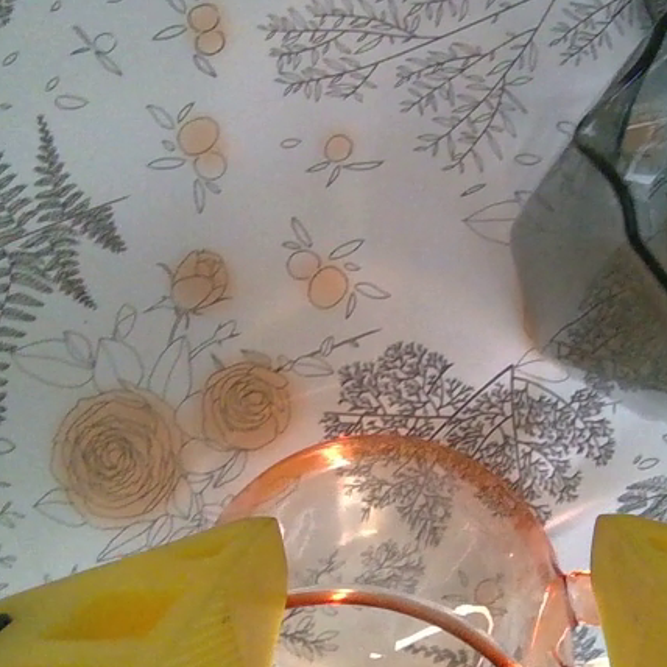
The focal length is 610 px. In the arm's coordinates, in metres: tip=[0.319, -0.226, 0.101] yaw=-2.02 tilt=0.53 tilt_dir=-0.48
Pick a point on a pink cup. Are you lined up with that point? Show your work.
Pink cup: pixel (390, 493)
Spot straight below the gripper: (431, 462)
Offset right in the picture ≈ -0.012 m
Offset up in the picture ≈ -0.009 m
Picture right, in the arm's axes = (cos(yaw), sin(yaw)) = (cos(-2.02), sin(-2.02)) = (-0.434, -0.901)
Picture up, in the arm's axes = (-sin(yaw), cos(yaw)) = (0.901, -0.434)
Move = offset right · picture right + offset up · picture up = -0.012 · (-0.434, -0.901) + (-0.009) · (0.901, -0.434) = (-0.003, 0.015) m
Goal = tip + move = (0.319, -0.226) + (-0.003, 0.015) = (0.316, -0.211) m
Length of the move = √((-0.003)² + 0.015²) = 0.015 m
Lined up (within 0.02 m)? 0.015 < 0.02, so yes
